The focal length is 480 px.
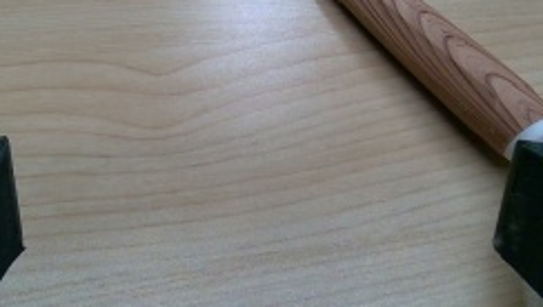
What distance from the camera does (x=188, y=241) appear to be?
12.7 centimetres

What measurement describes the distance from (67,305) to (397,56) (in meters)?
0.133

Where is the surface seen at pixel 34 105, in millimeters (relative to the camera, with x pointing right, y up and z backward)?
(-78, 16, -149)

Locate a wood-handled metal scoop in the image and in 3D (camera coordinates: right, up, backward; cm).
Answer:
[437, 56], at (5.2, 3.1, -16.1)

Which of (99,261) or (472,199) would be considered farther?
(472,199)

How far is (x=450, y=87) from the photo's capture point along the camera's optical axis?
0.157 metres

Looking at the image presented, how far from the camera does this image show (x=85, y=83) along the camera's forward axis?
6.22 inches

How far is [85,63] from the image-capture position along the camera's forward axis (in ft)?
0.539

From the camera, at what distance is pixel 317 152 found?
0.151 metres

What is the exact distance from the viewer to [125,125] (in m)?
0.149

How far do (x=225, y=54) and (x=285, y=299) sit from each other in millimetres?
92

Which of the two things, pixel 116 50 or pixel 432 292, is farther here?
pixel 116 50

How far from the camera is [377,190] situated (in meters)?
0.145

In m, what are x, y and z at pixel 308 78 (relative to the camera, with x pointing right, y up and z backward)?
(0.012, 0.026, -0.172)

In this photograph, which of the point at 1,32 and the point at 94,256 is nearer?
the point at 94,256

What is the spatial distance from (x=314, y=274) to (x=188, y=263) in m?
0.032

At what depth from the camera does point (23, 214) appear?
124 millimetres

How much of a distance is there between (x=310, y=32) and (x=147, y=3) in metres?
0.066
